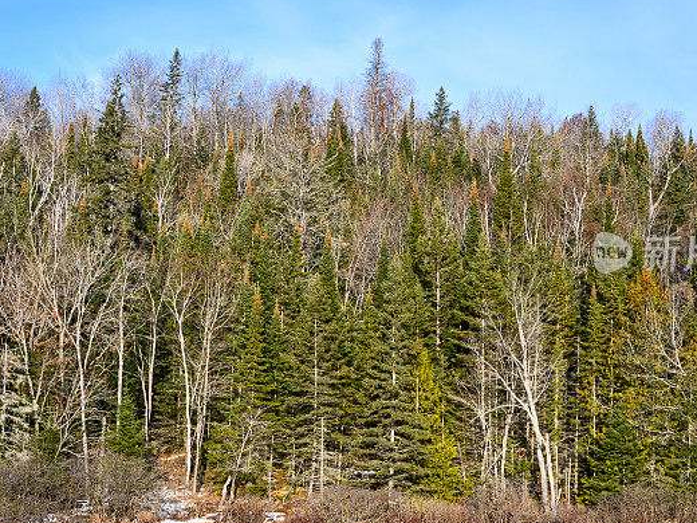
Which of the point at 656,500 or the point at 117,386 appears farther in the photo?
the point at 117,386

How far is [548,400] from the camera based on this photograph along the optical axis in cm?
5117

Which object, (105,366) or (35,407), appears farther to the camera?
(105,366)

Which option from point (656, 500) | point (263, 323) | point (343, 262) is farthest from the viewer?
point (343, 262)

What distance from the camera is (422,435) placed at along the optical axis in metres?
45.6

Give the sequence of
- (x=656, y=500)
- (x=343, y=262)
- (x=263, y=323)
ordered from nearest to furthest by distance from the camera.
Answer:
(x=656, y=500)
(x=263, y=323)
(x=343, y=262)

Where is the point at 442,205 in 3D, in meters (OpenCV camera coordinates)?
(9.03, -5.31, 75.82)

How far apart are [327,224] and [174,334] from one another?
69.0 ft

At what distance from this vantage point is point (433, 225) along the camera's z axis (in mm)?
63428

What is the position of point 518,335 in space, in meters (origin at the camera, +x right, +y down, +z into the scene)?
(10.83, 4.75, 50.73)

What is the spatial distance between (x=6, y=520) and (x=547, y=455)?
99.0 ft

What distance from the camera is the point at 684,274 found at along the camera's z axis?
72.0m

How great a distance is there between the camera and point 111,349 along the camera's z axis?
53206mm

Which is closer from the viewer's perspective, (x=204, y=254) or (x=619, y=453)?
(x=619, y=453)

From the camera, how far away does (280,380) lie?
50772mm

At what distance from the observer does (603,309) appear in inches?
2071

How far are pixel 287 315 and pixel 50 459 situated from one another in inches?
724

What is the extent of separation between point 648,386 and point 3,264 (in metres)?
43.7

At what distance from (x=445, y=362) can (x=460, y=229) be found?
1002 inches

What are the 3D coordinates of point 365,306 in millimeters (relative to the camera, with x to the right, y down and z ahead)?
(1179, 3158, 55938)

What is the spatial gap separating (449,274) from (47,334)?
27.5 m

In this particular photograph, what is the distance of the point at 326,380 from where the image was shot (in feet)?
162

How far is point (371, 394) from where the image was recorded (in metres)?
49.7
